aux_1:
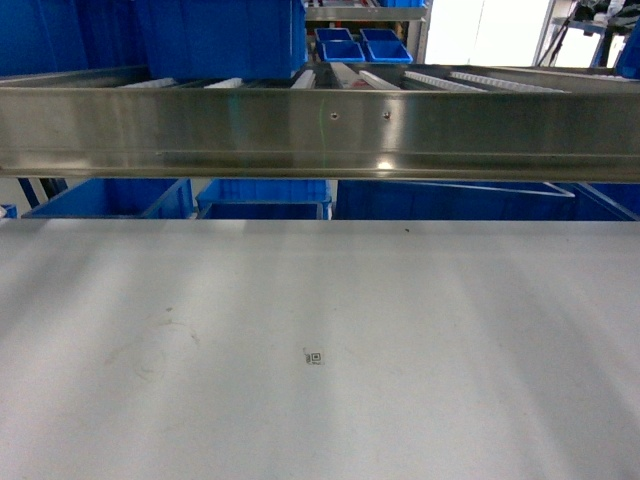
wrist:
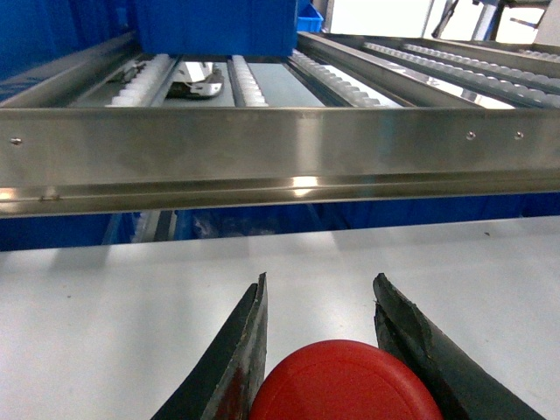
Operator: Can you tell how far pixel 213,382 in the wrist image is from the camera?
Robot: 0.064 metres.
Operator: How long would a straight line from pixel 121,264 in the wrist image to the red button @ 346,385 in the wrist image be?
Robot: 0.381 metres.
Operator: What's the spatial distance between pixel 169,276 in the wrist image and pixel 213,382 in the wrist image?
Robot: 0.341 metres.
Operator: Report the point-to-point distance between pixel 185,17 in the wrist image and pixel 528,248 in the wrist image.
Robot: 0.713 metres.
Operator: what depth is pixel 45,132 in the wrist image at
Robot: 0.280 metres.
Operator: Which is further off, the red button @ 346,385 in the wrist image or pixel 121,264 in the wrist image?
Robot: Pixel 121,264 in the wrist image.
